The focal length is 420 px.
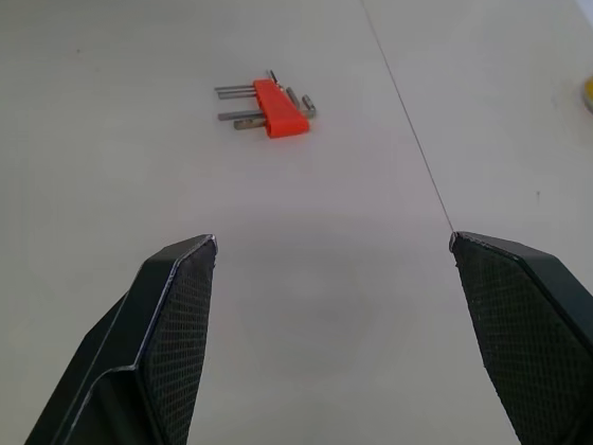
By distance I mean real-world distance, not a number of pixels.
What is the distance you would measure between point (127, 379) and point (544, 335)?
65 mm

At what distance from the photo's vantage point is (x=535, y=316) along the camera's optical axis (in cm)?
7.1

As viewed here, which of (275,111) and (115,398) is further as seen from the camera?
(275,111)

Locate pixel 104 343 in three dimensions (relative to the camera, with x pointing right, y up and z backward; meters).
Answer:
(-0.029, -0.018, -0.060)

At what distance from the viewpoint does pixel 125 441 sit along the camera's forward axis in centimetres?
5.9

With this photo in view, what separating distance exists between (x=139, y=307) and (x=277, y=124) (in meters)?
0.241

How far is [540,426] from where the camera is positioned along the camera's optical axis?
0.229 ft

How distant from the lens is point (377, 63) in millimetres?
398

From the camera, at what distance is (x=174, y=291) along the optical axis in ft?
0.230

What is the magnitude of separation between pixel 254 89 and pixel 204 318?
9.84 inches

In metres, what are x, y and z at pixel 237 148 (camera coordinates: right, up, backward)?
(-0.040, 0.050, -0.282)

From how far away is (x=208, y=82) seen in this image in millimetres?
301

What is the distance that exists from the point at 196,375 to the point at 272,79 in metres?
0.276

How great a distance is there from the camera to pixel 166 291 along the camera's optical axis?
69 mm

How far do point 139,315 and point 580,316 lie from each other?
68mm

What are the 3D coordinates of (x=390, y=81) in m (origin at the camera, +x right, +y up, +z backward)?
(0.086, 0.131, -0.392)

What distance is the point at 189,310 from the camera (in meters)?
0.077

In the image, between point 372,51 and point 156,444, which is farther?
point 372,51

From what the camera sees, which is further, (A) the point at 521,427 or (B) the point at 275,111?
(B) the point at 275,111

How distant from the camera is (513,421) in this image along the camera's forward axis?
78mm
